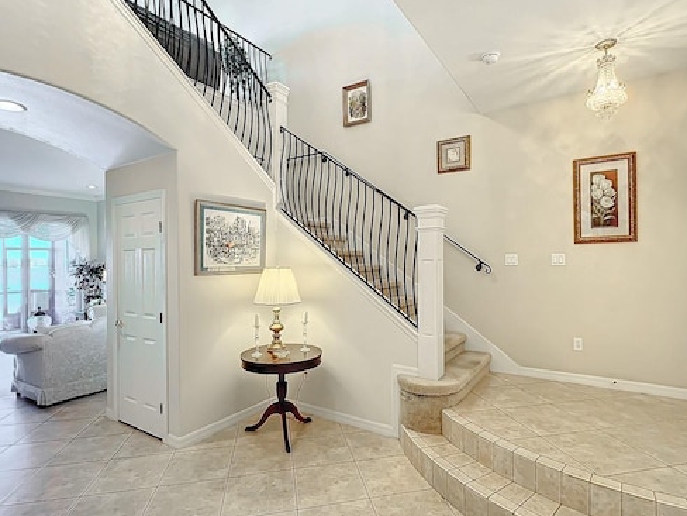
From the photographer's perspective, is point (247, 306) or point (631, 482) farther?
point (247, 306)

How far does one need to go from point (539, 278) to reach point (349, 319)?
74.7 inches

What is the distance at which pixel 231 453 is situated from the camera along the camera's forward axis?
2.90 m

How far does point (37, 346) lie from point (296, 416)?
288 cm

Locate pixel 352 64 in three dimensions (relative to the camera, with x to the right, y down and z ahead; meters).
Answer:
(0.13, -2.48, 4.82)

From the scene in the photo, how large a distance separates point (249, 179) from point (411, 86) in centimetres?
221

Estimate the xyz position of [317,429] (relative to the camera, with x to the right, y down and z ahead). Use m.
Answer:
(-0.22, 1.52, 3.27)

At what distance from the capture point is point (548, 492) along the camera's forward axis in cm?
199

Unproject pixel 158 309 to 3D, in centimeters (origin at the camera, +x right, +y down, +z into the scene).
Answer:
(-156, 44, 320)

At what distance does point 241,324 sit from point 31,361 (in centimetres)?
246

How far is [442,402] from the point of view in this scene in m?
2.74

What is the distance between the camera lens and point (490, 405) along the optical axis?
283cm

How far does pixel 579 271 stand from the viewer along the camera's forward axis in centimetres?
333

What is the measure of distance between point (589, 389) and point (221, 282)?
3.40 meters

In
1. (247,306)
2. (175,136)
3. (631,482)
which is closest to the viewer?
(631,482)

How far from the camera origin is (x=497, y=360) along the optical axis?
12.1 feet

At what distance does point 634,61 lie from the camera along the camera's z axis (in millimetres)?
2833

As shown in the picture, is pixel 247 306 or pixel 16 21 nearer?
pixel 16 21

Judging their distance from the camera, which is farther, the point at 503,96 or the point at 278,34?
the point at 278,34

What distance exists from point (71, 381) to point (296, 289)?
114 inches

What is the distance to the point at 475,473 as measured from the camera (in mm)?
2245

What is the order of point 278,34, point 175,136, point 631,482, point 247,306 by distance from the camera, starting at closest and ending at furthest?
1. point 631,482
2. point 175,136
3. point 247,306
4. point 278,34

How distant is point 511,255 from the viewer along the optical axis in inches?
144
